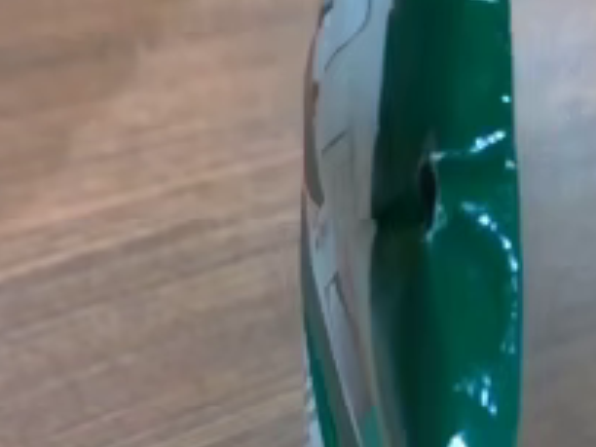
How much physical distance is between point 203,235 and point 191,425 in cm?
5.7

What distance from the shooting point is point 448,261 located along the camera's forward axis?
7.7 cm

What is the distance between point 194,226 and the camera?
0.291 metres

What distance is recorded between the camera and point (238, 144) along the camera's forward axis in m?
0.295

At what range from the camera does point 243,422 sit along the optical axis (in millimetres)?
300

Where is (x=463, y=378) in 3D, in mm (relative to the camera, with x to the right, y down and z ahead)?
(13, 12, 75)

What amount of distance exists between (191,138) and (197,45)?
0.028 meters

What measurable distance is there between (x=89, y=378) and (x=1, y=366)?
0.076ft

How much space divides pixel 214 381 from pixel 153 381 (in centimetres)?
1.8

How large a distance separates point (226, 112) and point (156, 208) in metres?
0.035

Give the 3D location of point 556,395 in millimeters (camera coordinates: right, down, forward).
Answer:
(97, 65, 348)

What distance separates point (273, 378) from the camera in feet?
0.995

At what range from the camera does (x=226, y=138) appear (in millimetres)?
293

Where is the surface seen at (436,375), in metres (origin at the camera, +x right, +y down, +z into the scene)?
(0.011, 0.012, 0.076)

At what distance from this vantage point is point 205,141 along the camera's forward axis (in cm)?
29.1

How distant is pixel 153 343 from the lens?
0.289 m

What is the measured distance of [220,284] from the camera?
296 millimetres
